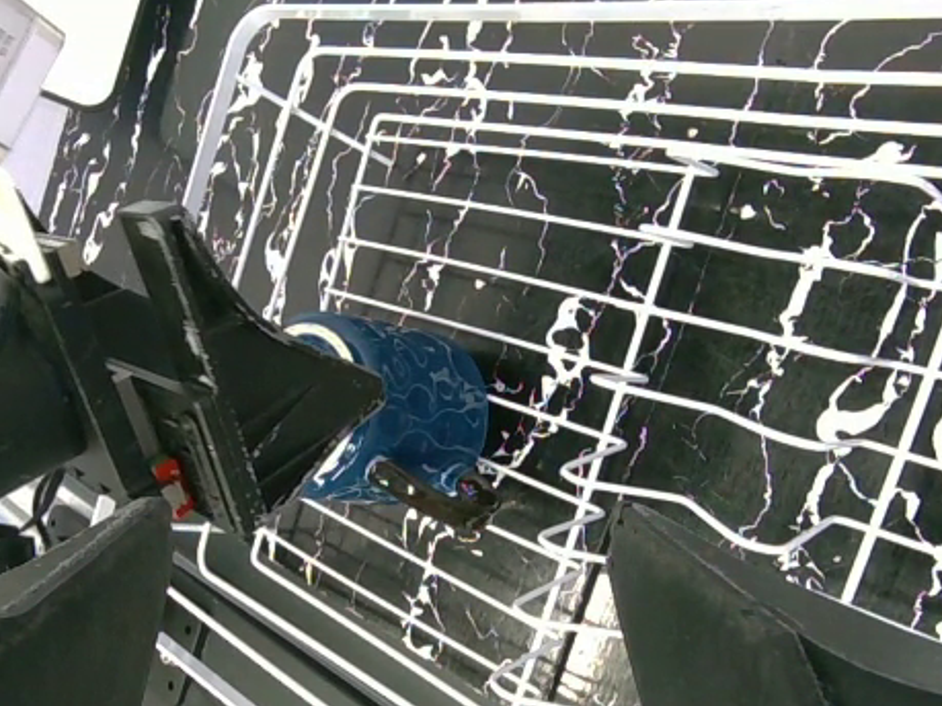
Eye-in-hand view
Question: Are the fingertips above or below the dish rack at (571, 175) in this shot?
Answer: below

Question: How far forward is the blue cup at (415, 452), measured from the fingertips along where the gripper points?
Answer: 0.141 m

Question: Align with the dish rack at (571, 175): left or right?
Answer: right

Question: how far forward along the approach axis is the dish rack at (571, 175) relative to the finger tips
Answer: 0.272 m

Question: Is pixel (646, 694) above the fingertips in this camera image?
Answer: no

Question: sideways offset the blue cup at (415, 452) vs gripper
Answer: right by 0.012 m

